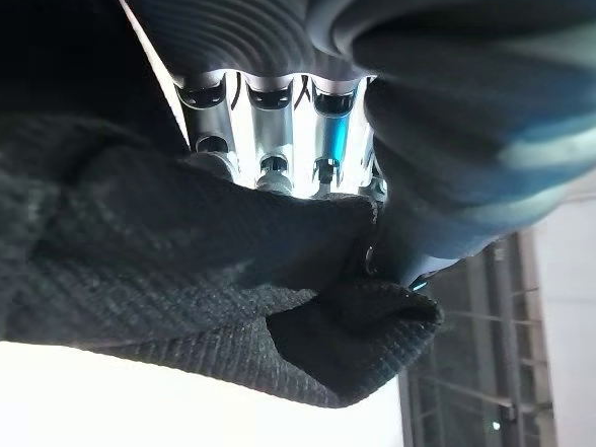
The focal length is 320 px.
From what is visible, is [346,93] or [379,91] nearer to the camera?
[379,91]

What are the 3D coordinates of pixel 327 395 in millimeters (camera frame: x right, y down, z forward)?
(7, 40, 72)

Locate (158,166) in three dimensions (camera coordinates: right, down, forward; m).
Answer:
(-0.030, -0.012, 0.069)

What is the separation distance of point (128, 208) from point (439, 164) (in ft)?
0.207

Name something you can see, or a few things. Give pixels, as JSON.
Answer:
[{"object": "dark knit cloth", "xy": [197, 276]}]

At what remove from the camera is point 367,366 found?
0.228 feet

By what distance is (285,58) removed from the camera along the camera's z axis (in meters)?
0.085

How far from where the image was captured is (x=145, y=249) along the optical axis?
62mm

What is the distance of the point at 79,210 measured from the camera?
2.40 inches

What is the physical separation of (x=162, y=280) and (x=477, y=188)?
0.065 m

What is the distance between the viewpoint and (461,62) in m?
0.053

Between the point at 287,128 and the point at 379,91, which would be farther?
the point at 287,128

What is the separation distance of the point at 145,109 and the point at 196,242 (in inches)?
1.70

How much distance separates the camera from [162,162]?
0.069m

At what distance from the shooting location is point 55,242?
58mm

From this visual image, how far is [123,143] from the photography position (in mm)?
66

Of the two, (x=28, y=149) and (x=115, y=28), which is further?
(x=115, y=28)
